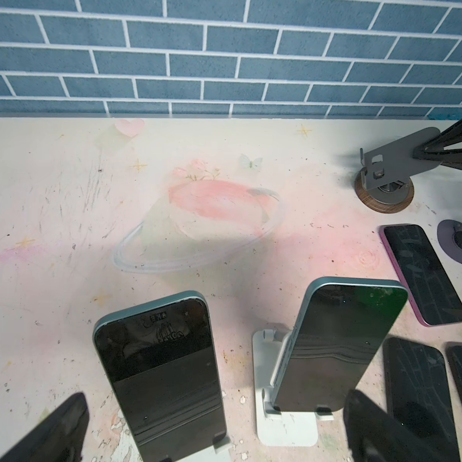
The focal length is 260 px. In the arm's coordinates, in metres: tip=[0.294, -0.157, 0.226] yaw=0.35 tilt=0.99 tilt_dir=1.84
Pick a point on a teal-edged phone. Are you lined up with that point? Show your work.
Teal-edged phone: at (153, 372)
Going straight down, the gripper lands at: (193, 407)
Error right in the picture ≈ -0.029 m
Error up in the picture ≈ 0.019 m
Picture right, in the arm's axes = (cos(yaw), sin(yaw)) = (cos(0.35), sin(0.35)) = (0.939, 0.343)
Picture up, in the arm's axes = (-sin(yaw), cos(yaw)) = (-0.343, 0.939)
Move = error right × picture right + error up × picture up = -0.029 × (0.939, 0.343) + 0.019 × (-0.343, 0.939) = (-0.034, 0.008) m
New position = tip + move = (0.294, -0.157) + (-0.034, 0.008) = (0.260, -0.149) m
Length of the move = √((-0.034)² + 0.008²) = 0.035 m
Lined up (within 0.02 m)? 0.035 ≥ 0.02, so no
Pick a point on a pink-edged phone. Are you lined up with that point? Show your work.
Pink-edged phone: at (423, 276)
Going straight down, the gripper lands at: (193, 407)
Error right in the picture ≈ 0.336 m
Error up in the picture ≈ 0.154 m
Picture right, in the arm's axes = (cos(yaw), sin(yaw)) = (cos(0.35), sin(0.35)) = (0.939, 0.343)
Picture up, in the arm's axes = (-sin(yaw), cos(yaw)) = (-0.343, 0.939)
Move = error right × picture right + error up × picture up = 0.336 × (0.939, 0.343) + 0.154 × (-0.343, 0.939) = (0.263, 0.260) m
New position = tip + move = (0.294, -0.157) + (0.263, 0.260) = (0.557, 0.103) m
Length of the move = √(0.263² + 0.260²) = 0.370 m
Lined up (within 0.02 m)? 0.370 ≥ 0.02, so no
